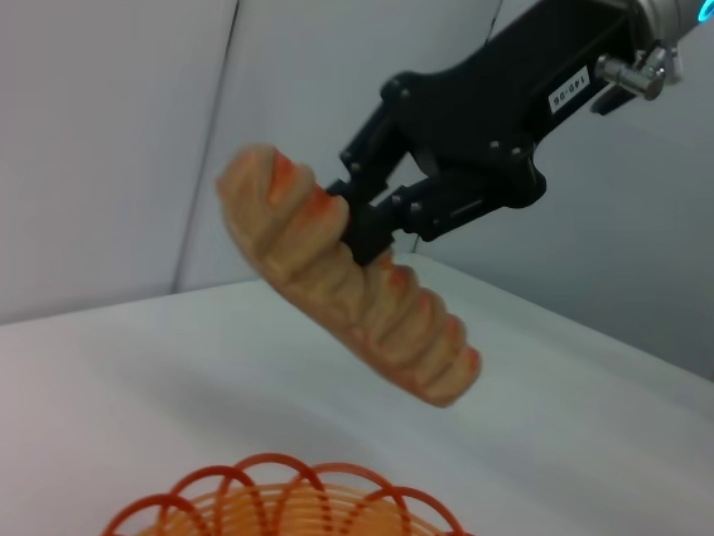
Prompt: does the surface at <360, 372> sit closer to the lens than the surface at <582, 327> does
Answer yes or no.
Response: yes

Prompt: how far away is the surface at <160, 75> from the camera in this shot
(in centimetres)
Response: approx. 50 cm

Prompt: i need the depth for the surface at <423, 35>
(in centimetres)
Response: approx. 76 cm

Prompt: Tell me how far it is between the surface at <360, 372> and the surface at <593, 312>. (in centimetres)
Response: approx. 42 cm

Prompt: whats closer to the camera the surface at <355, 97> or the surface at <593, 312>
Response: the surface at <355, 97>

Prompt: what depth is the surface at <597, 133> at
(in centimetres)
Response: approx. 86 cm

